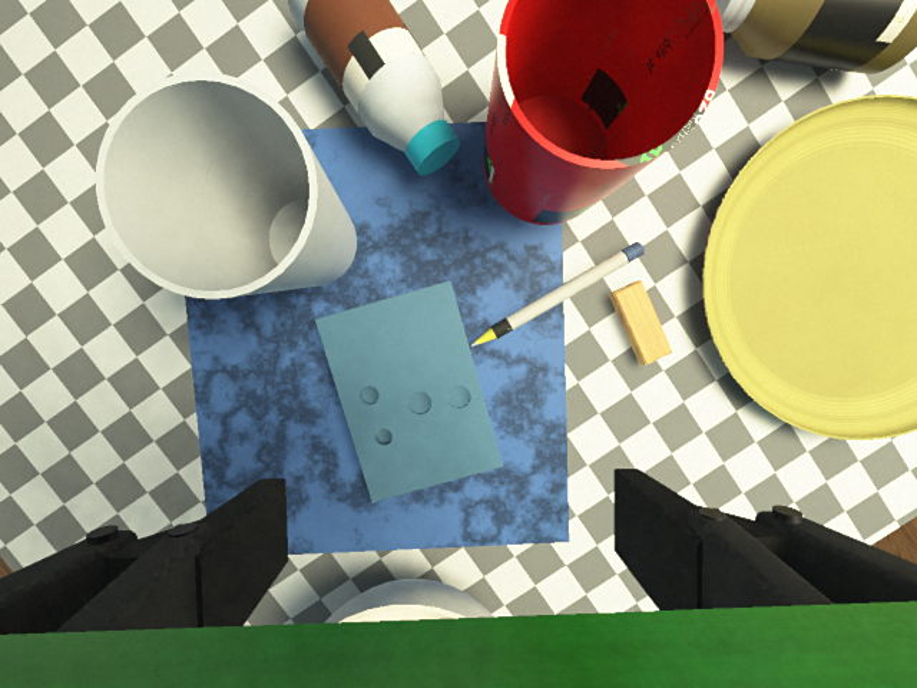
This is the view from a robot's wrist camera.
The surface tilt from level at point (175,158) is 83°.
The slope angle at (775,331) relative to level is 0°.
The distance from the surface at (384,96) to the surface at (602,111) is 0.13 metres.
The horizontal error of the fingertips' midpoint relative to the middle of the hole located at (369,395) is 0.06 metres.
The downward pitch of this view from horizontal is 86°.
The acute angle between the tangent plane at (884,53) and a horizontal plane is 74°.
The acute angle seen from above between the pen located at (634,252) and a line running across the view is 30°.
